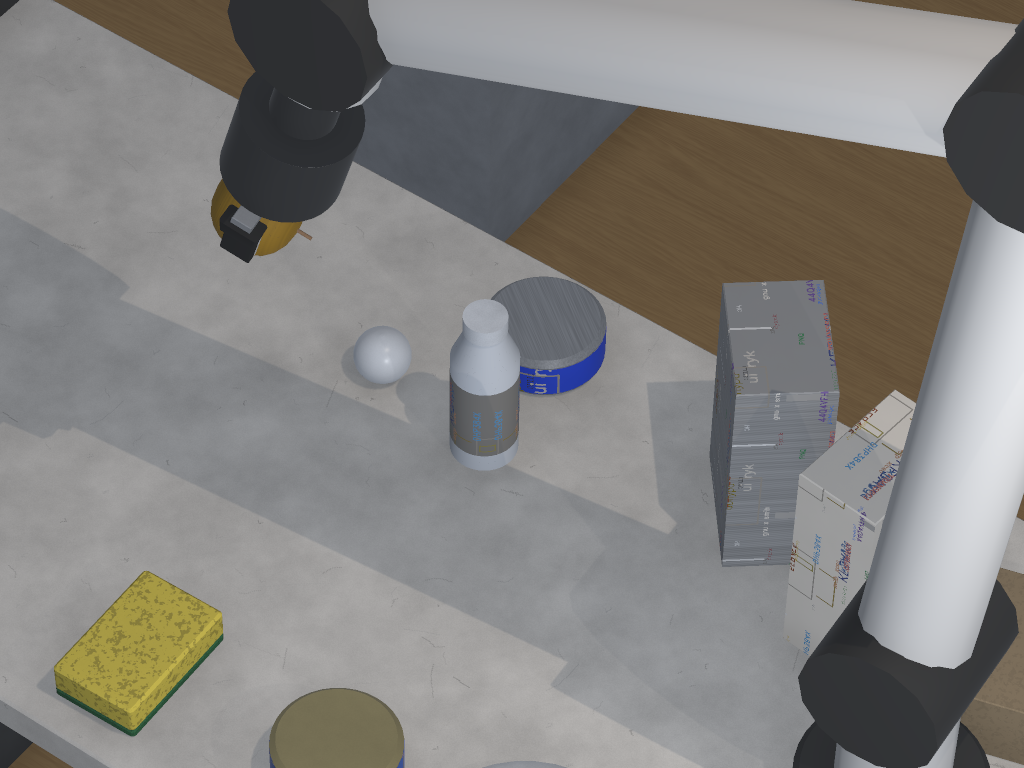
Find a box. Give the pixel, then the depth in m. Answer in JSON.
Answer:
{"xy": [769, 412], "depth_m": 2.626}

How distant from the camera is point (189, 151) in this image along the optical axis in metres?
2.987

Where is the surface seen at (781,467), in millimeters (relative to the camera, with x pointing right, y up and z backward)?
(173, -54, -2668)

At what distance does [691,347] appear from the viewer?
2.870 metres

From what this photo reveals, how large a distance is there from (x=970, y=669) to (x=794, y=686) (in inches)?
9.08

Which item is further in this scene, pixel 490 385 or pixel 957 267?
pixel 490 385

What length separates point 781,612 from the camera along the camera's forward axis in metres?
2.719

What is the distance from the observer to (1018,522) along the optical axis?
2.772 meters

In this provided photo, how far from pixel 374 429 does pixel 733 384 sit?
30.4 centimetres

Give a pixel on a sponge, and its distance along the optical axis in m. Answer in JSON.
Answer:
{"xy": [139, 653], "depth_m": 2.655}

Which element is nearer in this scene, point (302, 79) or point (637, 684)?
point (302, 79)

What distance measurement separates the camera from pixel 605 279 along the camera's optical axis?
405.3 cm

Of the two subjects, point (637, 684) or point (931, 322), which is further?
point (931, 322)

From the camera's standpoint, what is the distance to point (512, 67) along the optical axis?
7.467 ft

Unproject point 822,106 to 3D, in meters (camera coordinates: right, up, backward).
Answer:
(0.161, 0.144, -2.160)

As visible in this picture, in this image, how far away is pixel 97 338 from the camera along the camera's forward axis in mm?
2869

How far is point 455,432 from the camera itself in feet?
9.123

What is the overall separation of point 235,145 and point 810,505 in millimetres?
428

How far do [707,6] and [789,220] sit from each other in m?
1.916
